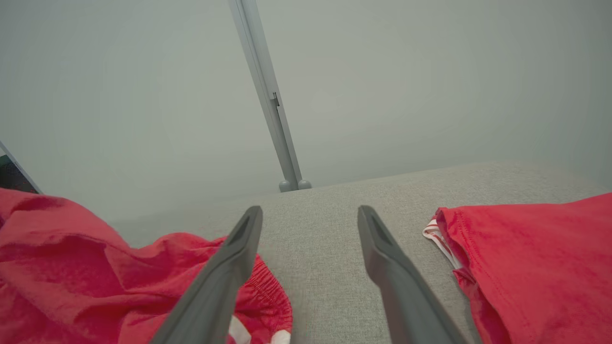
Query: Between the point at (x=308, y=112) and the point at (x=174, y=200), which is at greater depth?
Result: the point at (x=174, y=200)
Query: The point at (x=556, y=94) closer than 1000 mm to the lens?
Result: yes
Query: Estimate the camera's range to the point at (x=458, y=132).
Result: 610 mm
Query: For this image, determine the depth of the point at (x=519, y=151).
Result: 613 mm
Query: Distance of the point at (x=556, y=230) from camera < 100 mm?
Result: no
